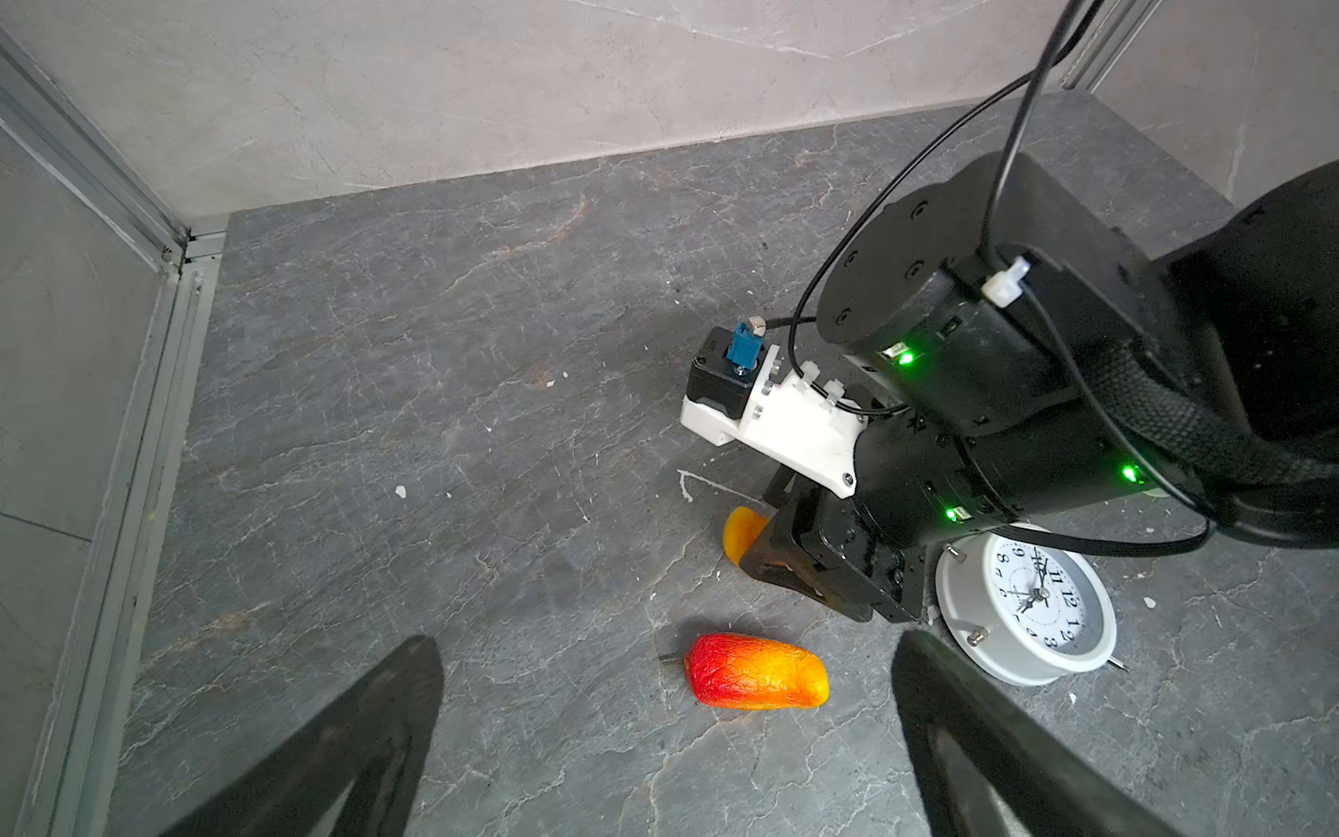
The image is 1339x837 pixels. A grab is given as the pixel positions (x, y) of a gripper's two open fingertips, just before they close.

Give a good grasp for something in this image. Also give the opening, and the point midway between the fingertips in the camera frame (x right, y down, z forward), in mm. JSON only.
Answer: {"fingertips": [[748, 621], [752, 732]], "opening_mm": 56, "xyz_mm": [50, 155, 286]}

